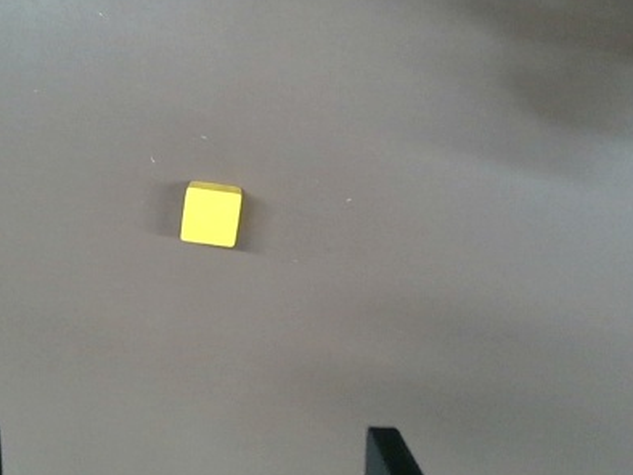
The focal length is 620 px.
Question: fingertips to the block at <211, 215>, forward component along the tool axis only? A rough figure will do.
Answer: 40cm

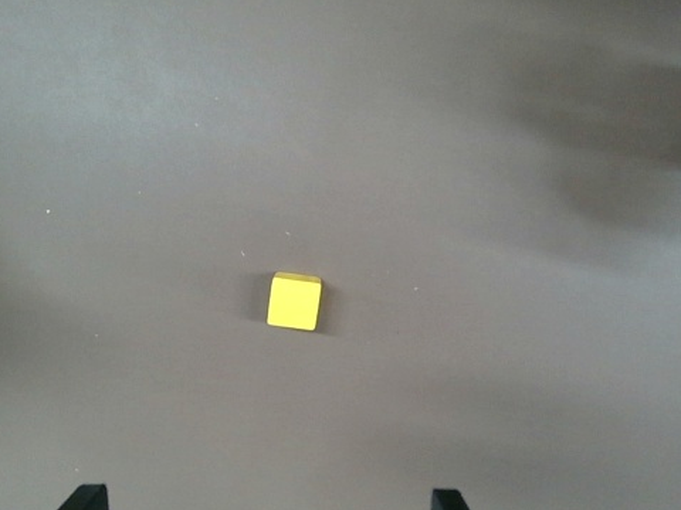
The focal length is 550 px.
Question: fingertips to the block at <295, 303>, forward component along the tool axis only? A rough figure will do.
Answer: 40cm

